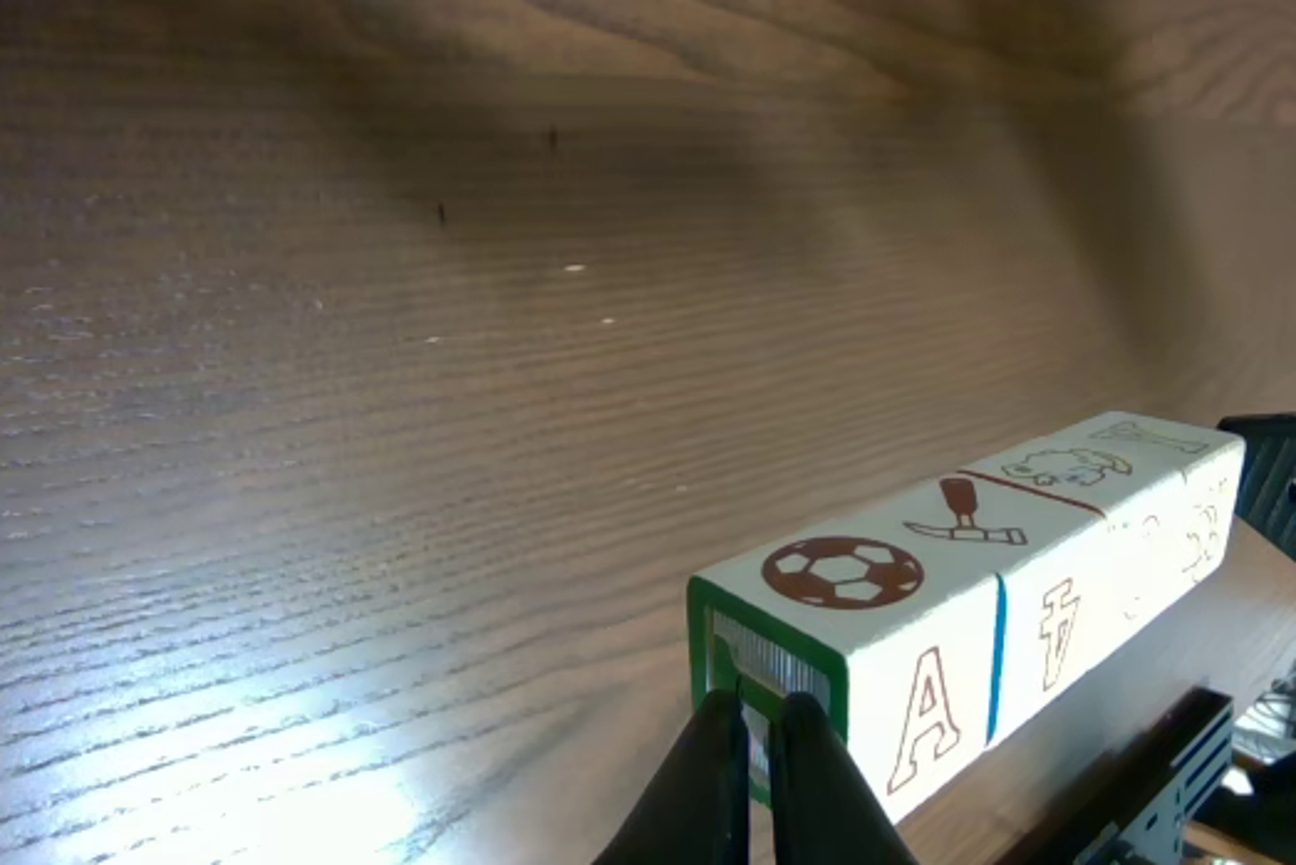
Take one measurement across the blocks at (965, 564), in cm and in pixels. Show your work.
Actual size ≈ 3.9 cm
Endpoints: (931, 480), (1027, 719)
Apparent size = √((1027 − 931)² + (719 − 480)²) = 258 px
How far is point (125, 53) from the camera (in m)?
0.158
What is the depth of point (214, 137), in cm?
16.9
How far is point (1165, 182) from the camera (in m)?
0.447
